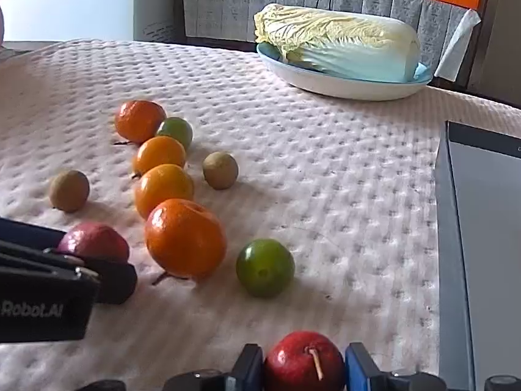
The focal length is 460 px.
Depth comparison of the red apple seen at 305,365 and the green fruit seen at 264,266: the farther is the green fruit.
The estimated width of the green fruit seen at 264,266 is 2.6 centimetres.
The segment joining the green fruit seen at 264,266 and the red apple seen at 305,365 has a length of 7.4 centimetres.
